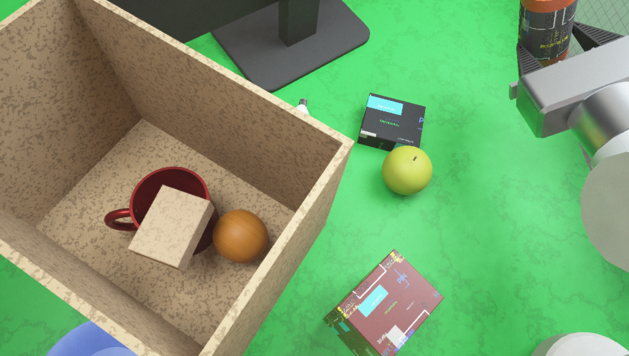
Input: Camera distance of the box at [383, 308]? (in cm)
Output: 34.6 cm
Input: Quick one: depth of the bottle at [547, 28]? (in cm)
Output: 43.2 cm
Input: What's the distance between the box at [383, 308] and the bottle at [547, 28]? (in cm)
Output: 35.3 cm
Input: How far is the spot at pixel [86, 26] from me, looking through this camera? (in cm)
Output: 38.8 cm
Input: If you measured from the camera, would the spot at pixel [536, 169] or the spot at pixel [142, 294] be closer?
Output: the spot at pixel [142, 294]
